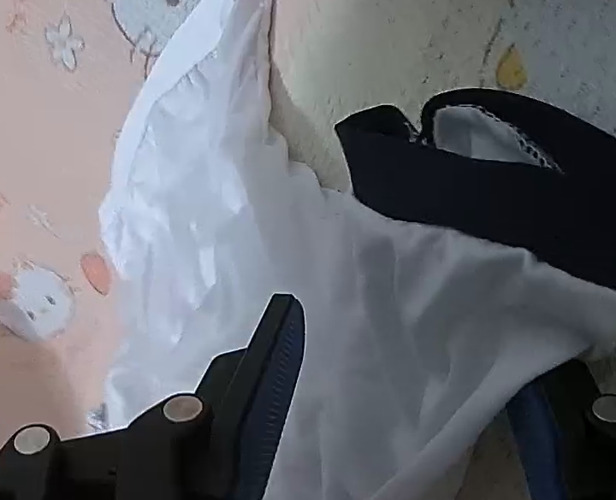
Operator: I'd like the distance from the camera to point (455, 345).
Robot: 10.5 cm
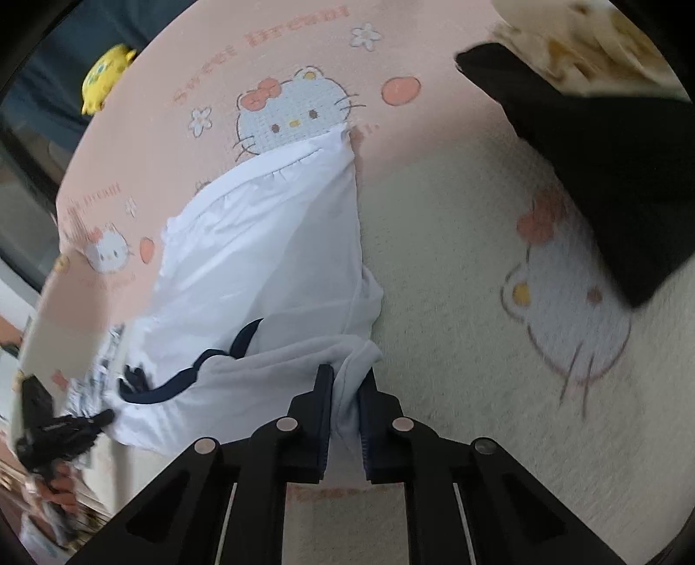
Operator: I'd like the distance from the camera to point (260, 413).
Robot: 13.4 cm
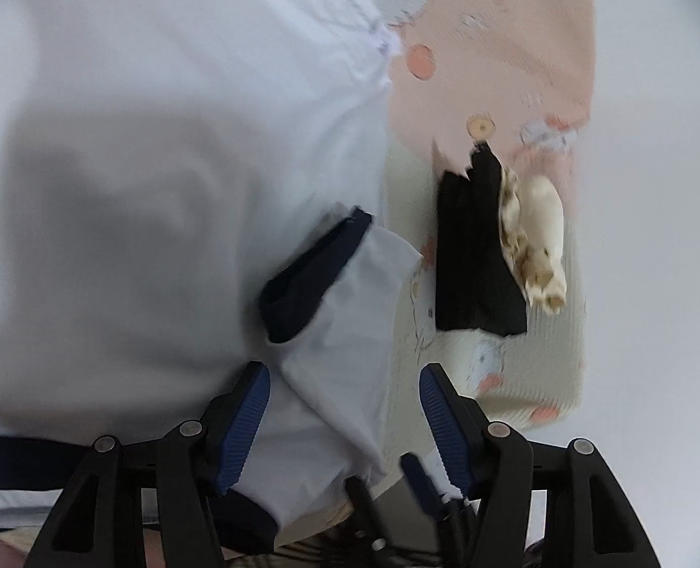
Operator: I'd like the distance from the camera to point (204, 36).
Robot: 10.0 cm
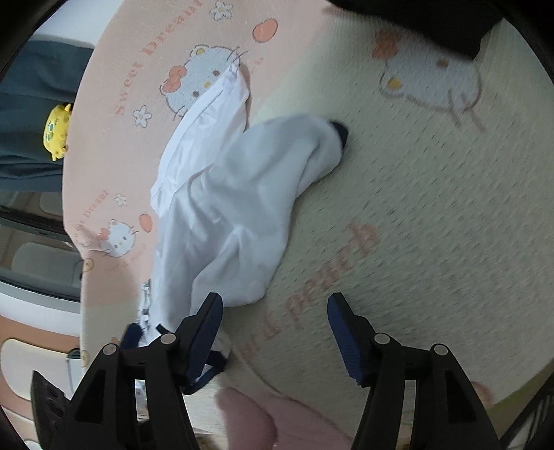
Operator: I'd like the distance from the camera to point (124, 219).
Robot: 59.3 cm
